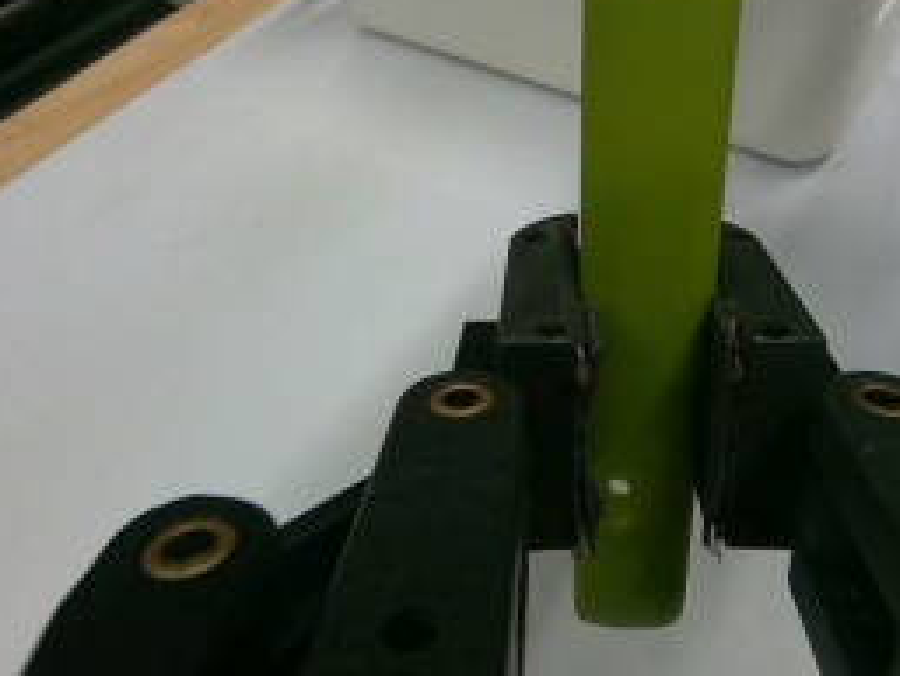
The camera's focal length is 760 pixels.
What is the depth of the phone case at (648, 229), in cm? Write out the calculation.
Actual span ≈ 1.6 cm
Edge pixels: (577, 228), (717, 231)
Span in the image = √((717 - 577)² + (231 - 228)²) = 140 px
Depth = focal length × actual span / span in the image = 760 × 1.6 / 140 = 8.7 cm
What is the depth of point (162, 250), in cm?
30.8
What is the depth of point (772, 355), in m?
0.077
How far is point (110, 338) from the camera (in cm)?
28.0
